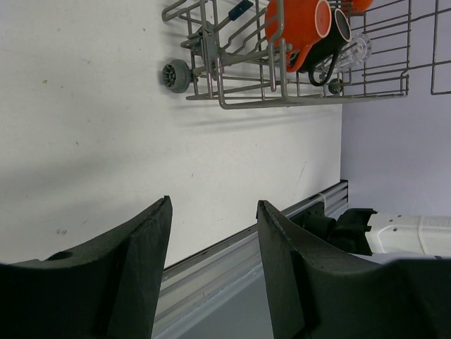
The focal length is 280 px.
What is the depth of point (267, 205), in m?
0.131
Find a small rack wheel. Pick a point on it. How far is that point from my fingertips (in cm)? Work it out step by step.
Where the fingertips would meet: at (213, 204), depth ~ 14.9 cm
Small rack wheel: at (176, 72), depth ~ 29.1 cm
Forward = object depth - fingertip depth = 29.1 - 14.9 = 14.2 cm
Right of the fingertips ~ -4.5 cm
Down from the fingertips ~ -12.2 cm
Distance = sqrt(forward**2 + right**2 + down**2) = sqrt(14.2**2 + (-4.5)**2 + (-12.2)**2) = 19.3 cm
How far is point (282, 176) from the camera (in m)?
0.543
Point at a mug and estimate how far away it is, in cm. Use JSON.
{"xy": [329, 47], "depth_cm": 39.4}
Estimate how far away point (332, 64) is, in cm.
41.5
